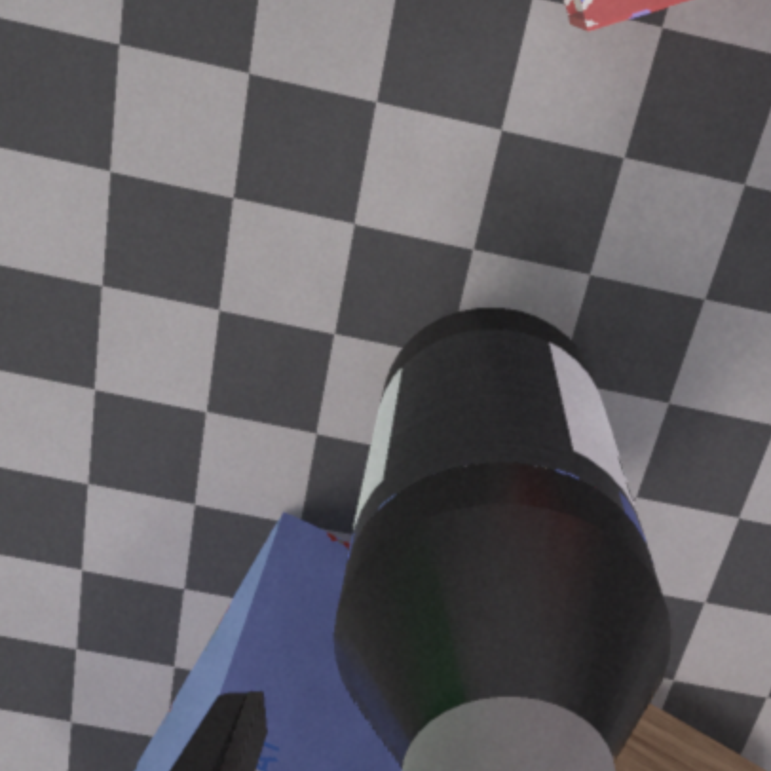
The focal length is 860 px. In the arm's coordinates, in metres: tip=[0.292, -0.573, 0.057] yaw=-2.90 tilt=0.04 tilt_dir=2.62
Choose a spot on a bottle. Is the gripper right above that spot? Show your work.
Bottle: pixel (498, 563)
Going straight down, the gripper lands at: (551, 675)
Offset right in the picture ≈ -0.007 m
Offset up in the picture ≈ 0.009 m
Picture right, in the arm's axes = (cos(yaw), sin(yaw)) = (cos(-2.90), sin(-2.90)) = (-0.971, -0.239)
Picture up, in the arm's axes = (-sin(yaw), cos(yaw)) = (0.239, -0.971)
Move = offset right * picture right + offset up * picture up = -0.007 * (-0.971, -0.239) + 0.009 * (0.239, -0.971) = (0.009, -0.007) m
Goal = tip + move = (0.292, -0.573) + (0.009, -0.007) = (0.301, -0.580) m
Distance to move = sqrt(0.009^2 + (-0.007)^2) = 0.011 m
Lined up (within 0.02 m)? 0.011 < 0.02, so yes
